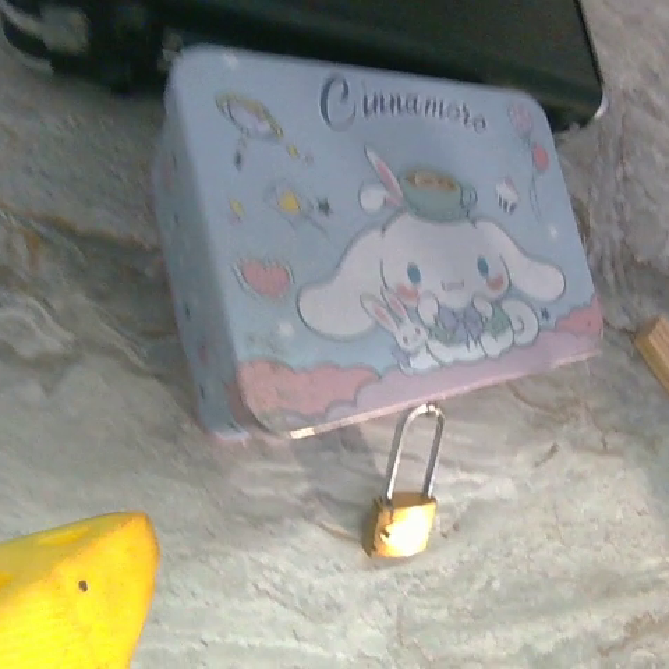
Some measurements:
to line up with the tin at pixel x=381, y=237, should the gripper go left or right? left
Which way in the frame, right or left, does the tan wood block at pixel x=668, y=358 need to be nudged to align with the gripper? left
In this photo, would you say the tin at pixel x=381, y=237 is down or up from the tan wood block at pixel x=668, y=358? up
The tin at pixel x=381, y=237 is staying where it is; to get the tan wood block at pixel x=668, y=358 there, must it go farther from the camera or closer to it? closer
